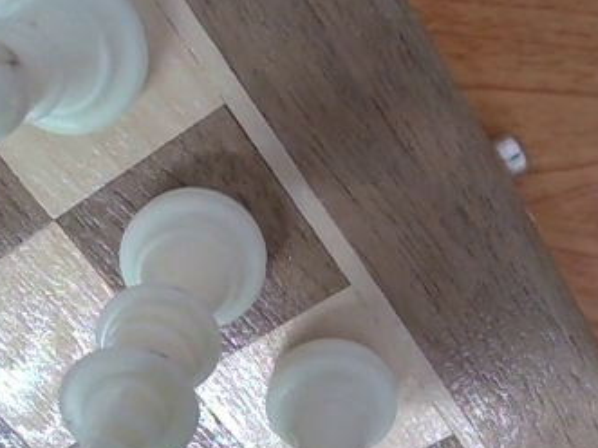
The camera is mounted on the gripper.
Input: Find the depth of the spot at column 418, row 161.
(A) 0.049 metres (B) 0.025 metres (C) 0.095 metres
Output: (C) 0.095 metres
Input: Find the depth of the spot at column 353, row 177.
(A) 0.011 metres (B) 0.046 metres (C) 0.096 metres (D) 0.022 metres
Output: (C) 0.096 metres
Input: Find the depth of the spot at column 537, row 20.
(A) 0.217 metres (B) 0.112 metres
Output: (B) 0.112 metres
